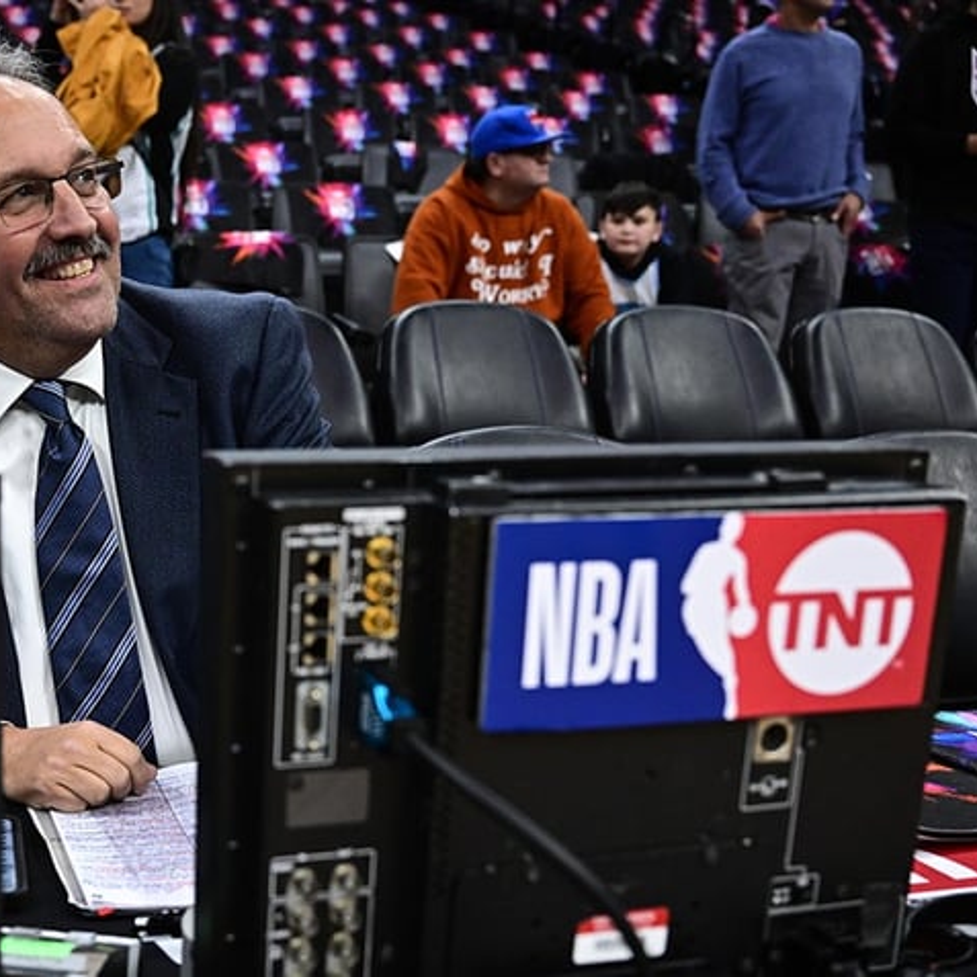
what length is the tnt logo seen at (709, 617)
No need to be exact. Around 25 centimetres, longest side.
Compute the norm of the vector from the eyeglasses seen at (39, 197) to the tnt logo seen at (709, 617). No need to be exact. It comes to 75 centimetres.
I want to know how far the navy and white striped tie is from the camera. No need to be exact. Maybe 183 centimetres.
